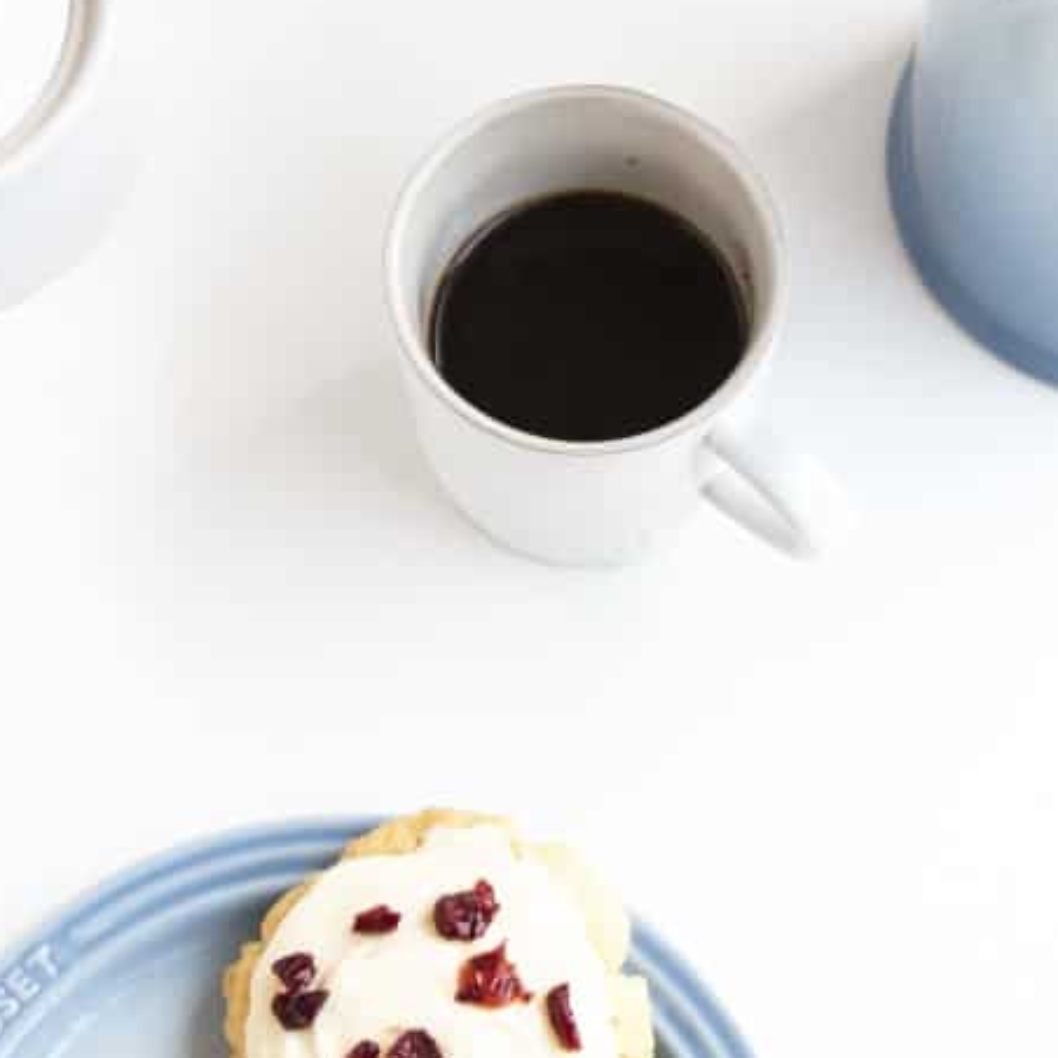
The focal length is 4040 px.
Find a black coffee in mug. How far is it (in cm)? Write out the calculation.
Position in the image: (588, 317)
Opposite edges: (429, 321), (747, 312)
Apparent span = sqrt((747 - 429)^2 + (321 - 312)^2) = 318 px
Physical span ≈ 6.7 cm
Distance from the camera = focal length * physical span / apparent span = 4040 * 6.7 / 318 = 85.1 cm
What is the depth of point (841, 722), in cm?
87.4
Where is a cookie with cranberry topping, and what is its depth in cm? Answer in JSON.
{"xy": [443, 1017], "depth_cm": 81.3}
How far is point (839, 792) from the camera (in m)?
0.869
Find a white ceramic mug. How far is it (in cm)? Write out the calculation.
Position in the image: (630, 466)
Opposite edges: (516, 97), (670, 527)
Apparent span = sqrt((670 - 516)^2 + (527 - 97)^2) = 457 px
Physical span ≈ 9.5 cm
Distance from the camera = focal length * physical span / apparent span = 4040 * 9.5 / 457 = 84.0 cm
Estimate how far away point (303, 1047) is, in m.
0.815
